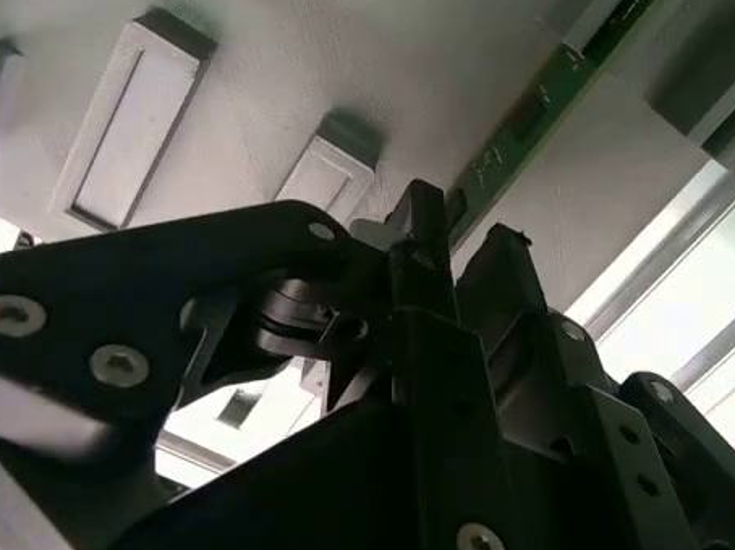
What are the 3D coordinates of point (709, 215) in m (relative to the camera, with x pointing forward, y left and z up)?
(0.178, -0.099, 0.017)

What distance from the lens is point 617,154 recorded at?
163 millimetres

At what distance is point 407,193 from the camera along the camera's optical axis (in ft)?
0.472

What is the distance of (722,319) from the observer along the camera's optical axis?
0.641 feet

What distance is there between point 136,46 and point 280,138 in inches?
1.54

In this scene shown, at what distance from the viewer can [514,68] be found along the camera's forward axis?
15.4 centimetres

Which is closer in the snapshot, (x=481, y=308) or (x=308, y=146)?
(x=481, y=308)

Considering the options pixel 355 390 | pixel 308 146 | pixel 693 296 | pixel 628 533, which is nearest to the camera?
pixel 628 533

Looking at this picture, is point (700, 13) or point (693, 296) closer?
point (700, 13)

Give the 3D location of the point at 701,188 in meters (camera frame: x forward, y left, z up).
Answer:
(0.174, -0.094, 0.024)

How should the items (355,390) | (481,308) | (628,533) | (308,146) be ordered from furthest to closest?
(308,146) > (481,308) > (355,390) > (628,533)

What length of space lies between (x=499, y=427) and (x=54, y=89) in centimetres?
14.2

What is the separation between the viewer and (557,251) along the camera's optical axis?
7.05 inches

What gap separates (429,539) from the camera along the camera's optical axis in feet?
0.204

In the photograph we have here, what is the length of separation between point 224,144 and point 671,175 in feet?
0.388

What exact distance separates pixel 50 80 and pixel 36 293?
10.7cm

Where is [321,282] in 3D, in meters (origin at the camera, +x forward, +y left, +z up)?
(0.109, 0.008, -0.001)

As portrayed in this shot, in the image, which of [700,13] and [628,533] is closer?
[628,533]

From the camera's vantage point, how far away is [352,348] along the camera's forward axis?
11.3 cm

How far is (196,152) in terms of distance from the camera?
0.558 feet

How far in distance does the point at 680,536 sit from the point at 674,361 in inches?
5.68

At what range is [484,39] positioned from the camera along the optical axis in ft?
0.495

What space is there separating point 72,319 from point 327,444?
33 millimetres
